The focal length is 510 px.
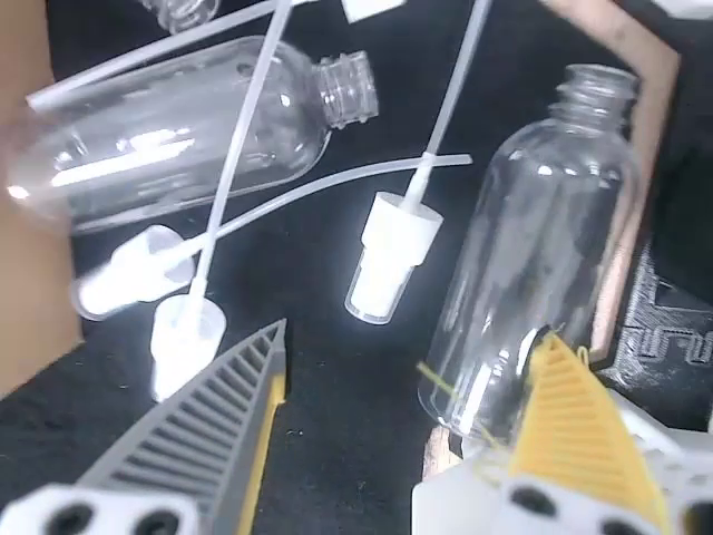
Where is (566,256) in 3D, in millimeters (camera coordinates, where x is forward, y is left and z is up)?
(146, -64, 1)

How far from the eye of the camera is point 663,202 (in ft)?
0.555

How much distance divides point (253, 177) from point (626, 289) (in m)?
0.133

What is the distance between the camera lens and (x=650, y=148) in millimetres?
167

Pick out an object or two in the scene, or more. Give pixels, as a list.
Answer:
- uncapped clear bottle [546,246]

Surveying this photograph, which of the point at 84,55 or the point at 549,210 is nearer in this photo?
the point at 549,210

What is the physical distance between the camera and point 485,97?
170mm

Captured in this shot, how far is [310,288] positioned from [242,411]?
0.097 meters

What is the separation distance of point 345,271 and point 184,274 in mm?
60

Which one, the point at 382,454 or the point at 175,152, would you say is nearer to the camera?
the point at 175,152

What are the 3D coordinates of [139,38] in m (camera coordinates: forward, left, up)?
(0.187, 0.075, 0.082)

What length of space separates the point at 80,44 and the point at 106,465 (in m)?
0.170

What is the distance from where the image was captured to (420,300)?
189mm

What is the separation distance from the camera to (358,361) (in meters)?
0.199

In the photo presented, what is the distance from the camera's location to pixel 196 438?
0.300 feet

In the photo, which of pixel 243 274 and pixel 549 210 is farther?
pixel 243 274

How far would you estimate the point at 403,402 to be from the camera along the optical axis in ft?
0.653

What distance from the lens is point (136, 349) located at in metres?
0.216
